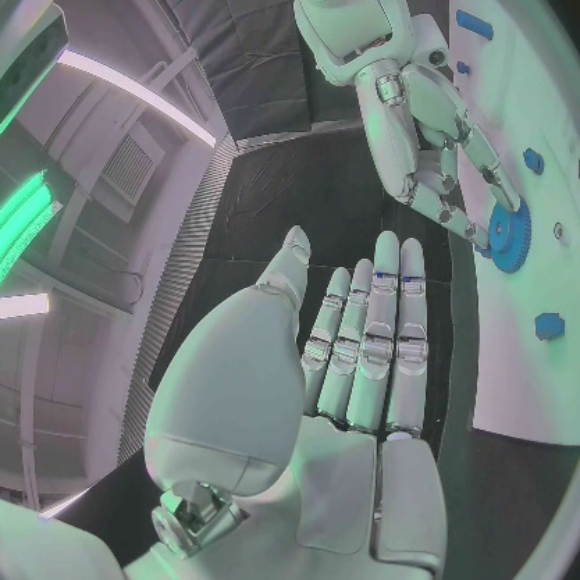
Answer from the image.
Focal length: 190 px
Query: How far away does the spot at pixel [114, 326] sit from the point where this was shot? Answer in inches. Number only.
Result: 49.1
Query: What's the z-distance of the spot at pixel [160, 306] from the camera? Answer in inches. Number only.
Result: 47.7
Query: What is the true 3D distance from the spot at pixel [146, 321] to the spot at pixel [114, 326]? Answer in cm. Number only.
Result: 44.9
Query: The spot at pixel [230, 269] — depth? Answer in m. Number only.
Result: 1.022
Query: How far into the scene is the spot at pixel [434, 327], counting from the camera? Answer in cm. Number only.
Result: 58.0
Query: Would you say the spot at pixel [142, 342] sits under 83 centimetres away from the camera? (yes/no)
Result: no
